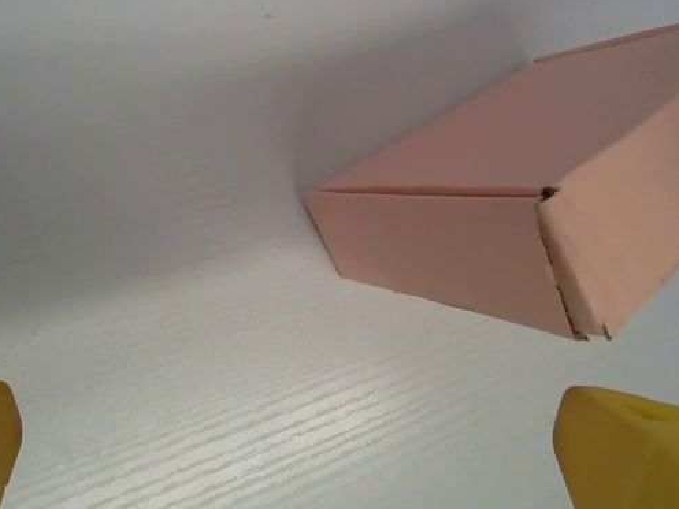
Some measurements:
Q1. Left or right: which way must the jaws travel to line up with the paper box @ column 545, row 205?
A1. Right.

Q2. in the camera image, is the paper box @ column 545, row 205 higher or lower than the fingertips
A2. Higher.

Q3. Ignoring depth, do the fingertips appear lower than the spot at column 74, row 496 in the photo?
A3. No.

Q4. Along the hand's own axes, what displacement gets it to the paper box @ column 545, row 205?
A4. 0.051 m to the right; 0.025 m up; 0.032 m forward.

